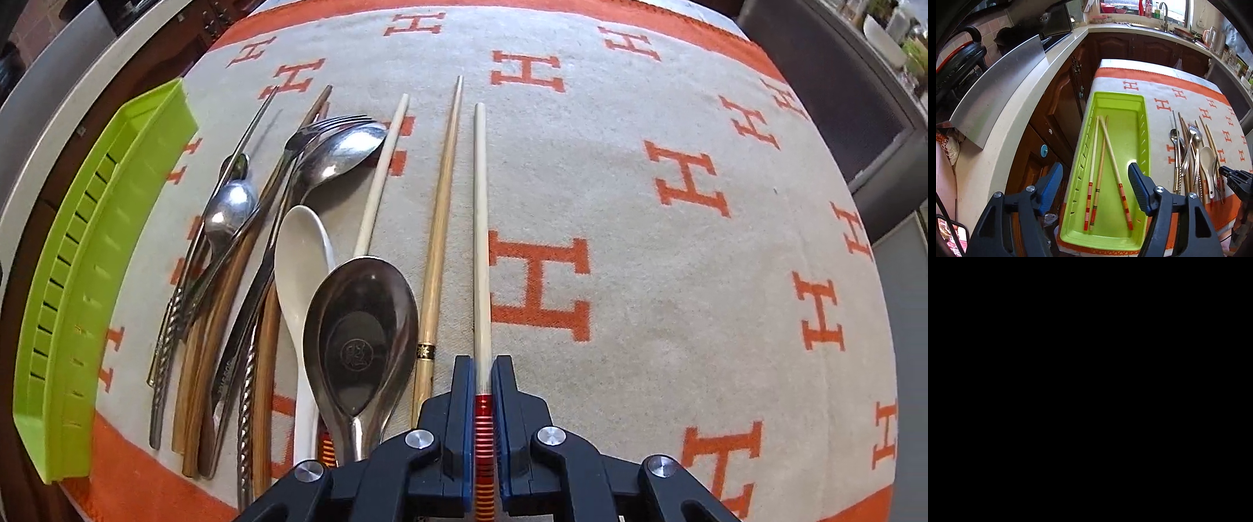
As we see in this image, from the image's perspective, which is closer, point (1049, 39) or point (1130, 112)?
point (1130, 112)

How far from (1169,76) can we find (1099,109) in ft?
1.132

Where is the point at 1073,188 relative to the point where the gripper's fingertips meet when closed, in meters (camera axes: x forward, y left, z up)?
(0.037, 0.030, -0.047)

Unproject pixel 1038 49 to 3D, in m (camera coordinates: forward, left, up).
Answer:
(0.284, 0.171, 0.263)

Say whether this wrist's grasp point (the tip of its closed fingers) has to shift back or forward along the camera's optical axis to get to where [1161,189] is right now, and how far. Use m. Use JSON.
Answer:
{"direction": "back", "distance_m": 0.059}

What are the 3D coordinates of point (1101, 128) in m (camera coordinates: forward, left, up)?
(0.268, -0.016, 0.012)

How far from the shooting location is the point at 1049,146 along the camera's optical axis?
364 millimetres

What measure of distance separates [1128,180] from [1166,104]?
0.793ft

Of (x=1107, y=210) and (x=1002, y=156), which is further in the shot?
(x=1107, y=210)

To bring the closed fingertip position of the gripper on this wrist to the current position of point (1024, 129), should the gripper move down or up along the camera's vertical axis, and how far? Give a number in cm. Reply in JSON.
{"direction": "up", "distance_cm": 4.3}

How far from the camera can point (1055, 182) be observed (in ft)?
0.308

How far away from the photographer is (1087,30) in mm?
611

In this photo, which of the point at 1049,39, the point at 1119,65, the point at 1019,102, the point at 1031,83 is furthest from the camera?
the point at 1049,39

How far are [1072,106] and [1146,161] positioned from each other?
0.459 meters

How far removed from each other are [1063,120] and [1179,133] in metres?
0.408

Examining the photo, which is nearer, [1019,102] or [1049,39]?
[1019,102]

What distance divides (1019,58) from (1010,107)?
0.136 m

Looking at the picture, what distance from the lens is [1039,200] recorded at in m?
0.067

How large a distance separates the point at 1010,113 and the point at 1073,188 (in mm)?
176

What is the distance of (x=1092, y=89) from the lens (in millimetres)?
352

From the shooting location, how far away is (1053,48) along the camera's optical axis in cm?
38.4

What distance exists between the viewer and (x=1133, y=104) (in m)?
0.275

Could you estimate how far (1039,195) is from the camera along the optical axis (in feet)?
0.229

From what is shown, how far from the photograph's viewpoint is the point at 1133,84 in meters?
0.350

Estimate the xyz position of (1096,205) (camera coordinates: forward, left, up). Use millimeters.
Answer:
(183, -5, -122)

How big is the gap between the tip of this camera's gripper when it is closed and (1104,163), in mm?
101

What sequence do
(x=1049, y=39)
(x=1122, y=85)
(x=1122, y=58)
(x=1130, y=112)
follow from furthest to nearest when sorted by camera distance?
(x=1122, y=58)
(x=1049, y=39)
(x=1122, y=85)
(x=1130, y=112)
